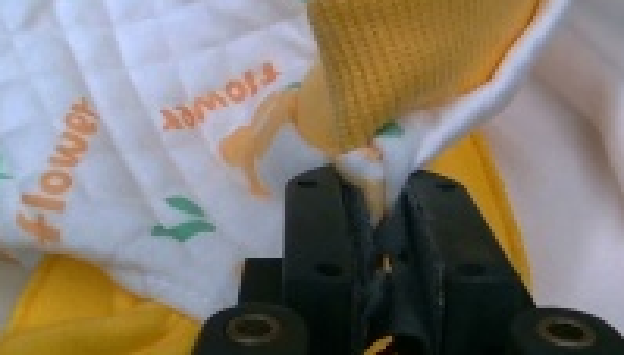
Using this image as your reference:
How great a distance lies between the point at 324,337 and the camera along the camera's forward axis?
0.259 ft

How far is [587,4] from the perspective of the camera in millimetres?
177

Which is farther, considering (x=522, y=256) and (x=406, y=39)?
(x=522, y=256)

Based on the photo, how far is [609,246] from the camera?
0.156 m

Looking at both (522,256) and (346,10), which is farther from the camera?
(522,256)

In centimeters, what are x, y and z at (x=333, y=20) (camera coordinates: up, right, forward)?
(2.1, 0.3, 9.1)

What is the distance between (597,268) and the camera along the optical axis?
153 mm

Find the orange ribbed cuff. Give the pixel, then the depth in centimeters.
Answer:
(443, 4), 9.4 centimeters

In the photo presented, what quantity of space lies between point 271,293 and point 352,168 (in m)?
0.026

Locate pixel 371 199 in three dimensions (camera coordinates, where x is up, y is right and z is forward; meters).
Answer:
(-0.003, 0.009, 0.103)

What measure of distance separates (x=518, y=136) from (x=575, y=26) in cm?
3.5

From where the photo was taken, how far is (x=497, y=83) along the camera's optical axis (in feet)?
0.345

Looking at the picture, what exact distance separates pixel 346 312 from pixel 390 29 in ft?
0.127

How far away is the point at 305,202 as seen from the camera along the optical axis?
0.317 feet

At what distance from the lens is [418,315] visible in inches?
3.39

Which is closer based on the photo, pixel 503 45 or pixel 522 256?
pixel 503 45

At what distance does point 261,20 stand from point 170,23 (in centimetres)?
1.7

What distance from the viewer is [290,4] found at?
0.131m
